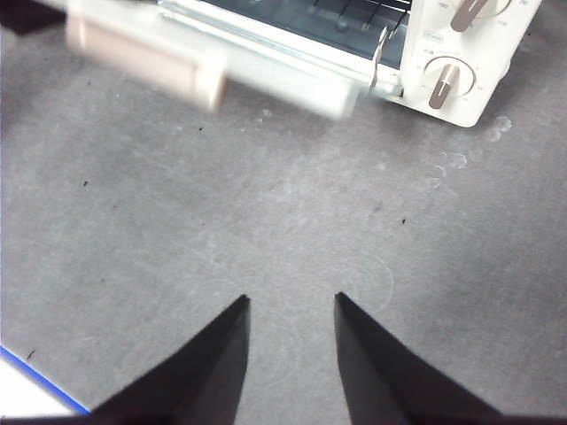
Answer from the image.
### Tell me the distance between the camera and the surface at (93,220).
A: 0.375 m B: 0.205 m
A

### Tell me the distance between the camera and the surface at (135,251).
A: 0.505 m B: 0.359 m
B

### Tell me the distance between the camera and the surface at (211,111).
A: 0.206 m B: 0.409 m C: 0.290 m
B

### Tell me the distance between the camera and the surface at (335,363).
A: 0.193 m B: 0.122 m C: 0.306 m
C

### Tell me the distance between the camera and the surface at (122,96).
A: 0.197 m B: 0.429 m
B

### Tell me the distance between the camera and the surface at (119,384).
A: 0.317 m B: 0.204 m
A

### Work out how far the surface at (287,49) is from the surface at (119,384).
A: 0.328 m B: 0.176 m
A

